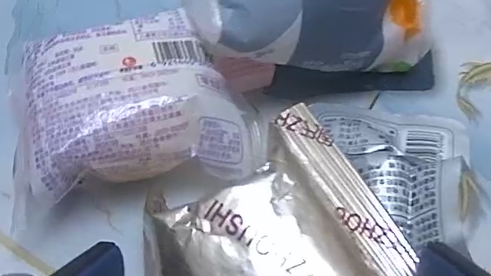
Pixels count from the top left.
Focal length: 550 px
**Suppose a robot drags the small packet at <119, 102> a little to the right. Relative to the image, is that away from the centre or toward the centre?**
Toward the centre

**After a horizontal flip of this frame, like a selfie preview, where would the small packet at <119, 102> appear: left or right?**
Right

